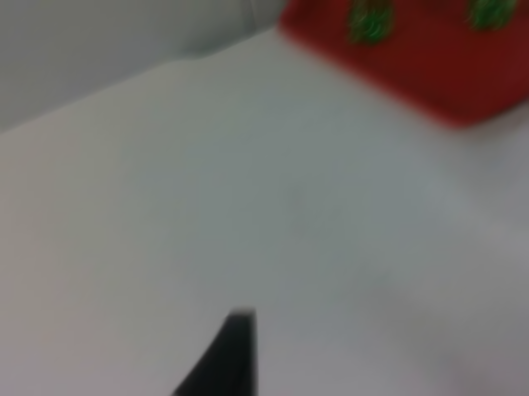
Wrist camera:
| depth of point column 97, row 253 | 52.7 cm |
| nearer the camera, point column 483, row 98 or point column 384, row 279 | point column 384, row 279 |
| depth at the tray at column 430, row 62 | 64.2 cm |
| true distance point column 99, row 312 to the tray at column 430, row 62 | 48.7 cm |
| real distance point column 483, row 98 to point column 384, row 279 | 26.9 cm |
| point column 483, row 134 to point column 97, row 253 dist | 42.7 cm |
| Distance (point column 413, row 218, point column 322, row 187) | 9.9 cm |
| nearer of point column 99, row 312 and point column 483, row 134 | point column 99, row 312 |
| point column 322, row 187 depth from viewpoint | 53.7 cm |
